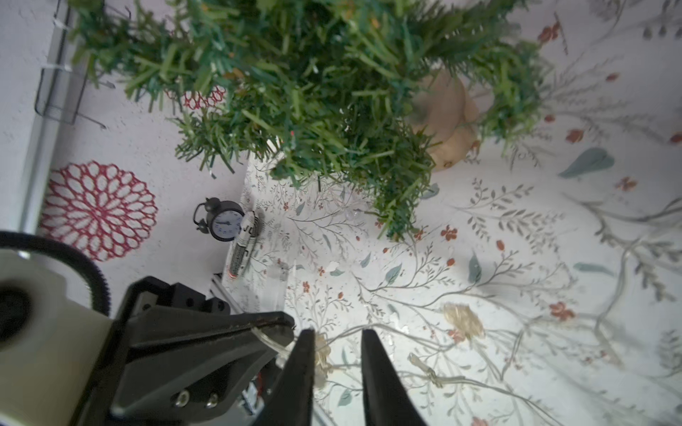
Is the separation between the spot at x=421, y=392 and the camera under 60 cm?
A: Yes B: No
A
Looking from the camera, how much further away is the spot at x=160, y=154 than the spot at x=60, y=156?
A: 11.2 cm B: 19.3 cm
A
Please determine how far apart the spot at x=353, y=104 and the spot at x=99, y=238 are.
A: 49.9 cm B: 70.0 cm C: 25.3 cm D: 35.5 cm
B
